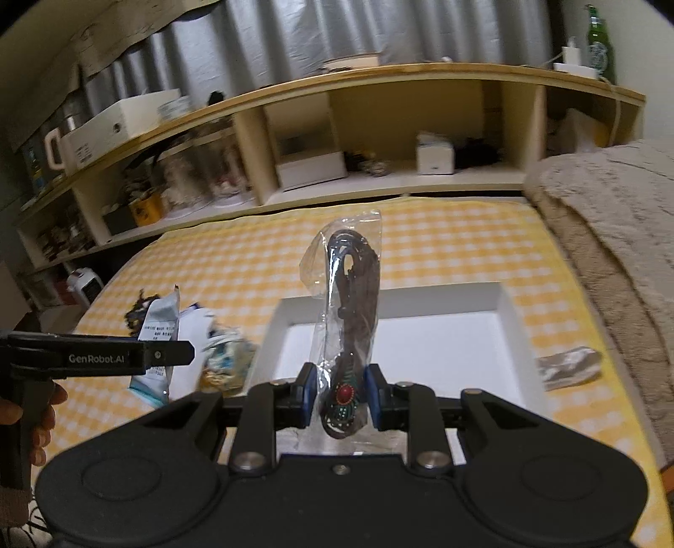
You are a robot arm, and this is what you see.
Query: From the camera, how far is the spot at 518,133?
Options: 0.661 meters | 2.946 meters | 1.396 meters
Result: 0.661 meters
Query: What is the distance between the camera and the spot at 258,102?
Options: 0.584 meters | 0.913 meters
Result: 0.584 meters
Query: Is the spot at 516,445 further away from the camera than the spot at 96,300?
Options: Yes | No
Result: No
